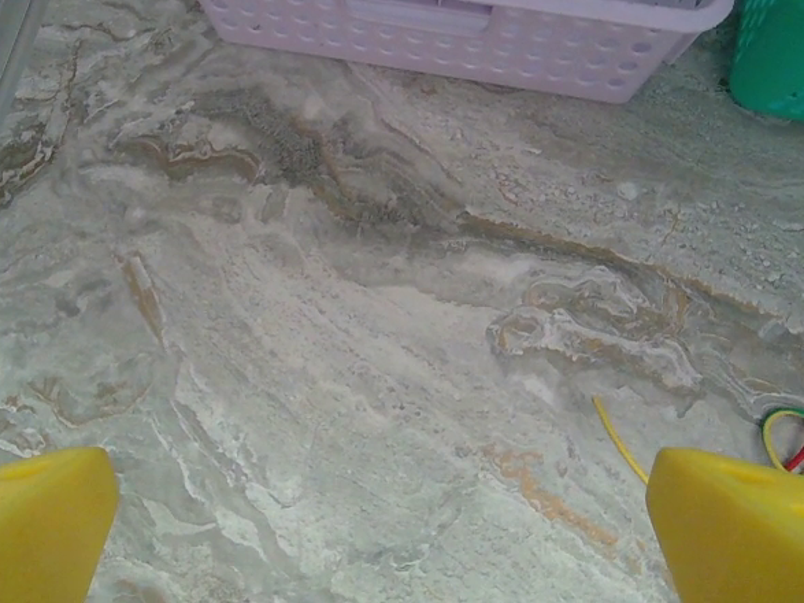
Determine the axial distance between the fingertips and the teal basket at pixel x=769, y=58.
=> 193 mm
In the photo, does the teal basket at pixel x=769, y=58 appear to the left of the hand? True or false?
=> false
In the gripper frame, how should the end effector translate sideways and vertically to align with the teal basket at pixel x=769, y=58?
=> right 176 mm, up 58 mm
